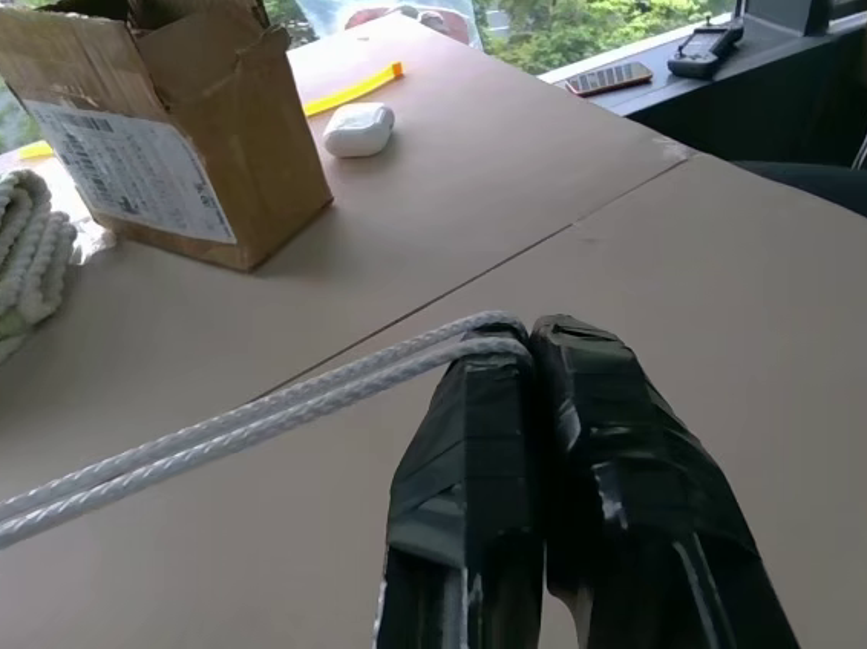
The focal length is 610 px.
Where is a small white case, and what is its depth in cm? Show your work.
Location: (356, 130)
Edges: (323, 130), (392, 130)
Span in the image = 392 − 323 = 69 px
Actual span ≈ 4.9 cm
Depth = focal length × actual span ÷ span in the image = 610 × 4.9 ÷ 69 = 43.3 cm
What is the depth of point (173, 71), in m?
0.291
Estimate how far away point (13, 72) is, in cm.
32.5
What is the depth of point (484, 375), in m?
0.075
